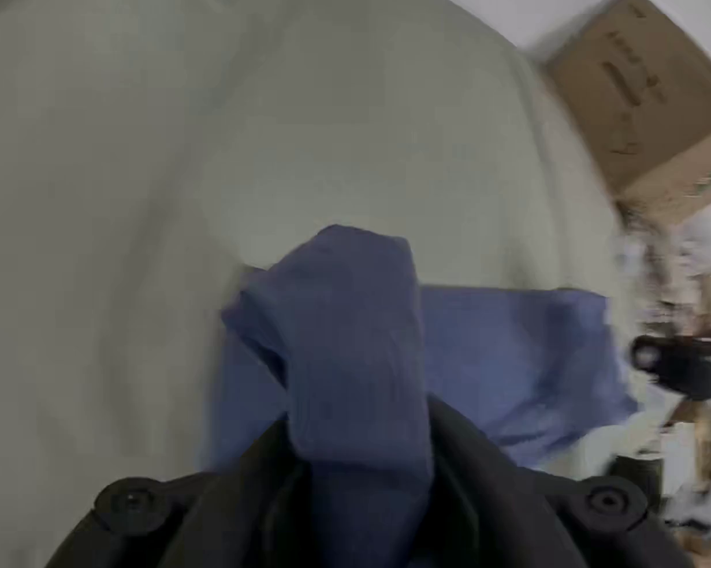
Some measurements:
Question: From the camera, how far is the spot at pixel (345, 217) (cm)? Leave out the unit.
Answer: 25.0

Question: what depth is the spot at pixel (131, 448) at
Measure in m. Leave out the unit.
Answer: 0.136

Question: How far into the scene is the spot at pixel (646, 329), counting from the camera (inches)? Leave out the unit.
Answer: 21.1

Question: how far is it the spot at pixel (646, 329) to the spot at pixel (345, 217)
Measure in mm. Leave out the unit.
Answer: 723

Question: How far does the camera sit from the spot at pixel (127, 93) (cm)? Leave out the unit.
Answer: 18.6

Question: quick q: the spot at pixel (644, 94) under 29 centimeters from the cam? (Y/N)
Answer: N

